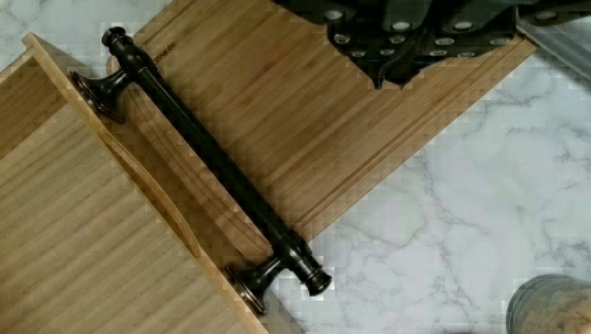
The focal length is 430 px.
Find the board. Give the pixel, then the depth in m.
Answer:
(293, 105), 0.452 m

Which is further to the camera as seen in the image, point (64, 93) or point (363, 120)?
point (363, 120)

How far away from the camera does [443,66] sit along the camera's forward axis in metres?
0.45

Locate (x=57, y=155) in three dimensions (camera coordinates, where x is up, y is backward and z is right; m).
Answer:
(0.008, -0.462, -0.261)

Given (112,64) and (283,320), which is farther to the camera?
(112,64)

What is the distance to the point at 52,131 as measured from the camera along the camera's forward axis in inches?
18.30

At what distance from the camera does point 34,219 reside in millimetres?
458

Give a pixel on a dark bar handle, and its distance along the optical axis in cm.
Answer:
(209, 160), 38.8 cm

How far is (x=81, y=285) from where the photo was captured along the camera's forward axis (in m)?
0.45

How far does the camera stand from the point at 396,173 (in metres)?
0.45

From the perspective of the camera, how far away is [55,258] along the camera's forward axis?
45.3cm

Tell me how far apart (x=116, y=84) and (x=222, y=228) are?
0.18m

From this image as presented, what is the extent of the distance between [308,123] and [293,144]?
0.03 metres

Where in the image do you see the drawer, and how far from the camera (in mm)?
(68,244), 453 mm

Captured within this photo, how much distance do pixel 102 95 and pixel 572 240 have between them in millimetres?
484

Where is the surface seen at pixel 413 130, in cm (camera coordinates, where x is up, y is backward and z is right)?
(3.3, -44.2, 11.4)

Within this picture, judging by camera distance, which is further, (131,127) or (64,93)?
(131,127)

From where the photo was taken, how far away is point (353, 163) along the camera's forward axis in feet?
1.45

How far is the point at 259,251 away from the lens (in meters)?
0.44
